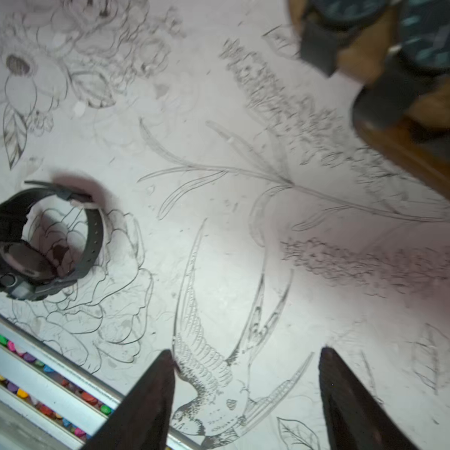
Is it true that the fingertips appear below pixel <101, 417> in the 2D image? no
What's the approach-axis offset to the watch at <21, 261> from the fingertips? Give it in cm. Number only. 8.9
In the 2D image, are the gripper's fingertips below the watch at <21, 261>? yes
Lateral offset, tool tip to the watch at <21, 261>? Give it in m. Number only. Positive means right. -0.166
